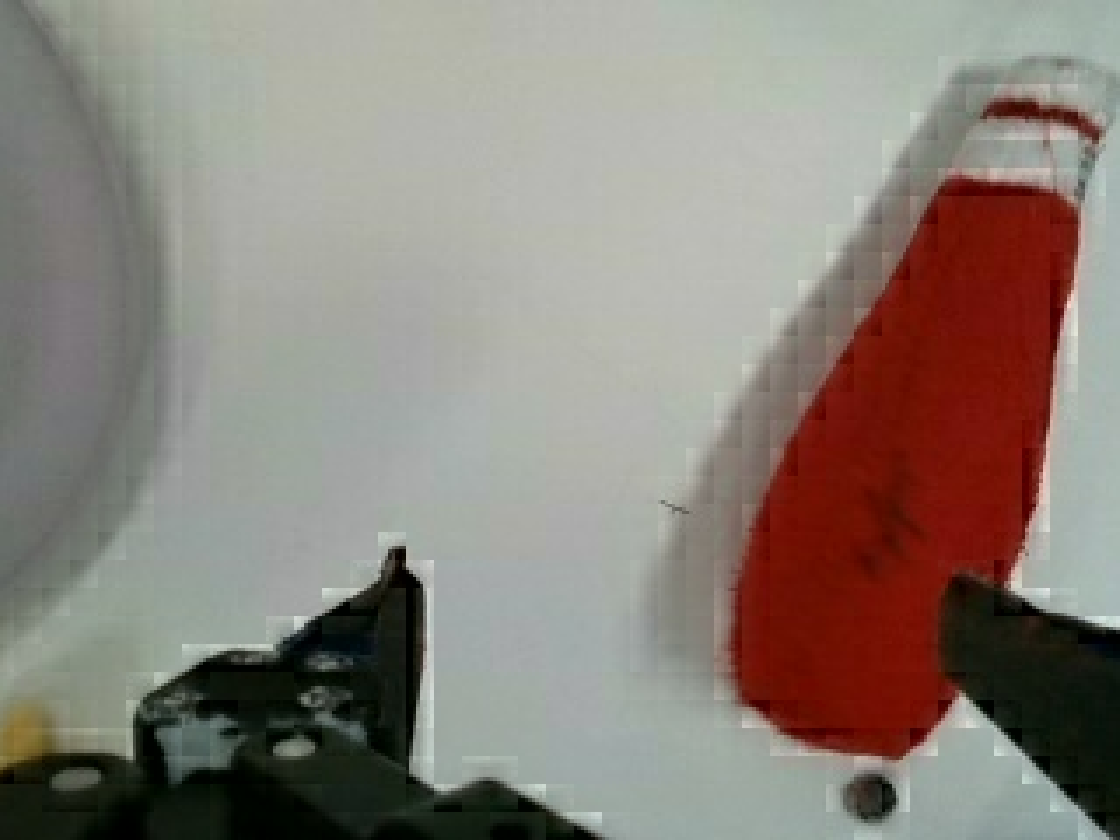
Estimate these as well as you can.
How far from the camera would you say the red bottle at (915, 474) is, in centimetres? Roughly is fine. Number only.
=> 26
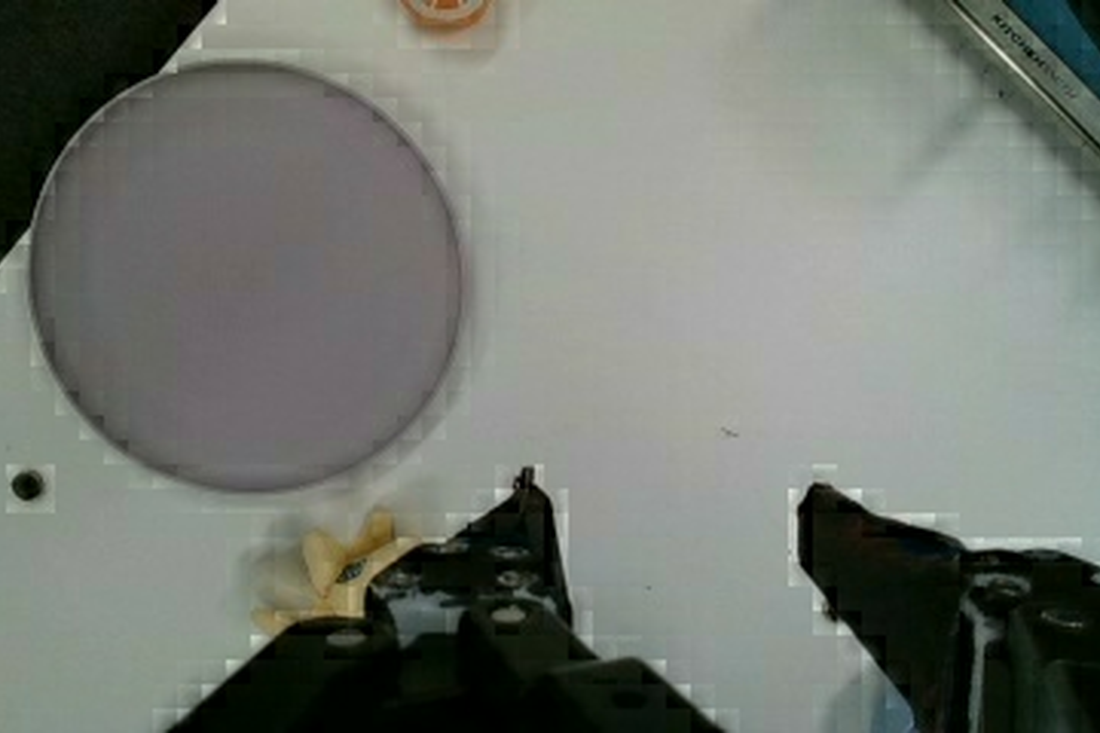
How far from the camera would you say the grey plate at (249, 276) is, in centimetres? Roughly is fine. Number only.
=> 50
